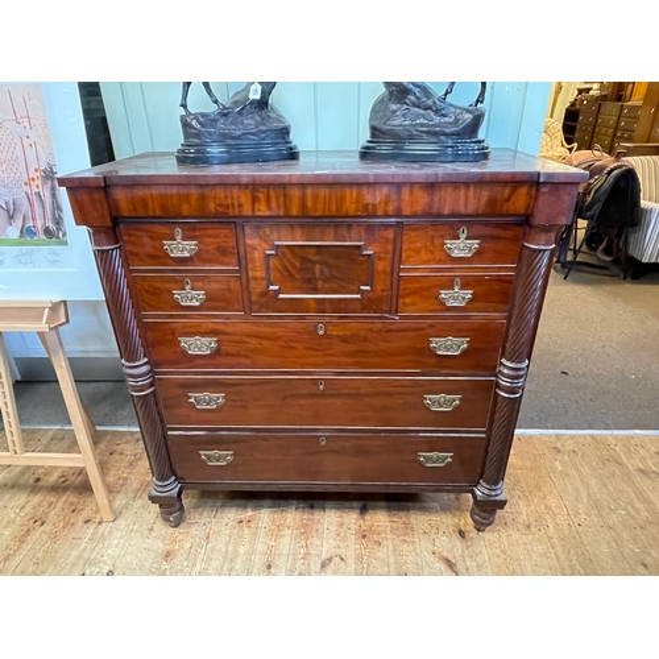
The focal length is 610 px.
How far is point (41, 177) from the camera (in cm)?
182.5
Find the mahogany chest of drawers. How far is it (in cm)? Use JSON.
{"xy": [324, 315], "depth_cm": 159.0}
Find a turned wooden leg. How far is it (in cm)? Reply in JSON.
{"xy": [514, 371], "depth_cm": 161.3}
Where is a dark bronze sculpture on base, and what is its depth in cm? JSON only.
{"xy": [425, 125], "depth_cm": 156.9}
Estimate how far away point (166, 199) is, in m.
1.457
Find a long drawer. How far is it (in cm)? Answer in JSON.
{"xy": [326, 344], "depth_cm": 163.1}
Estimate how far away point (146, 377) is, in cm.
167.9
